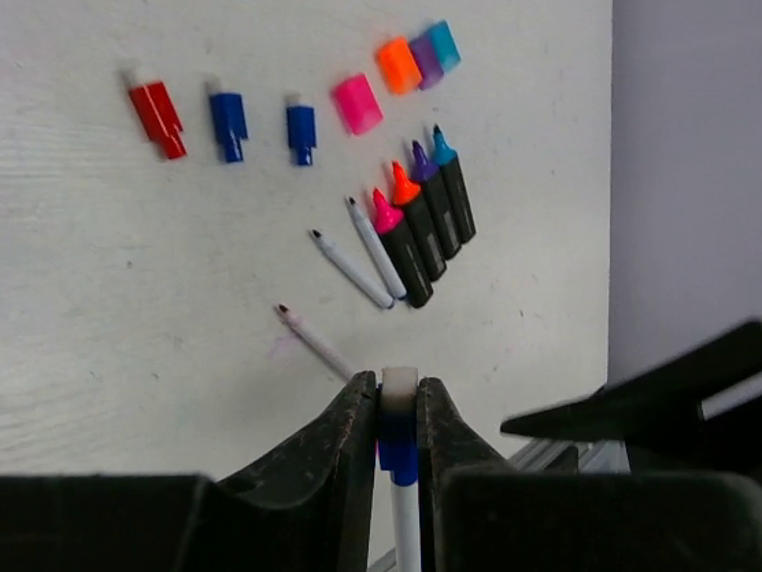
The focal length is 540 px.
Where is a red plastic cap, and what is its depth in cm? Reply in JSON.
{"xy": [150, 96], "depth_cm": 24.0}
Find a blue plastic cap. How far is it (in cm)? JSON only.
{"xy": [443, 40], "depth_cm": 40.2}
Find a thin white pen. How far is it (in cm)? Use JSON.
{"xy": [309, 335], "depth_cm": 33.5}
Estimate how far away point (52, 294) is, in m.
0.226
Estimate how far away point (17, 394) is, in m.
0.219
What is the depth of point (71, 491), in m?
0.034
